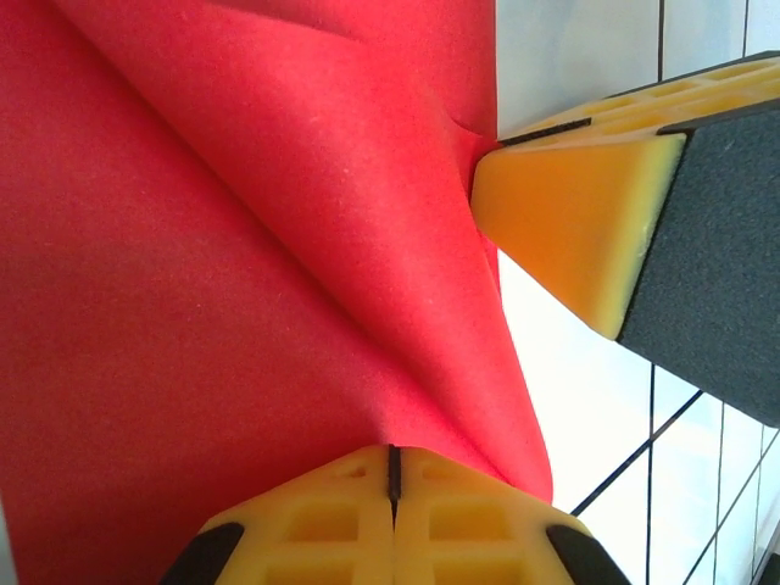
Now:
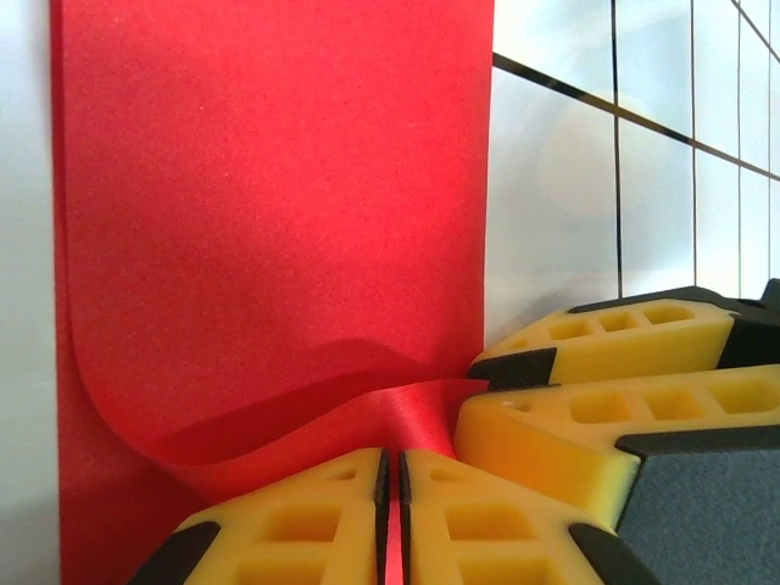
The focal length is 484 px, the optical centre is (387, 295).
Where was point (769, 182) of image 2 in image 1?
out of view
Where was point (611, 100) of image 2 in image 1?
out of view
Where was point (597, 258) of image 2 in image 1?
[636, 56]
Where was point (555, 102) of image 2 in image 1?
out of view
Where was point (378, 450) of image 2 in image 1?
on the gripper
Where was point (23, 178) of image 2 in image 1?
out of view
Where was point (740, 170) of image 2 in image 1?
out of view
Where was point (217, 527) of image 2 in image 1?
on the gripper
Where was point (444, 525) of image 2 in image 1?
on the gripper
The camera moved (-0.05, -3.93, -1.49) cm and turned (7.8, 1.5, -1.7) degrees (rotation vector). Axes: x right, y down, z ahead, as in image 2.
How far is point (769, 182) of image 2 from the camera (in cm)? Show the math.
In image 1: out of view, so can't triangulate
Depth ≈ 38.9 cm
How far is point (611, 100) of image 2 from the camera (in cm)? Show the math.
In image 1: out of view, so can't triangulate
Depth ≈ 18.5 cm
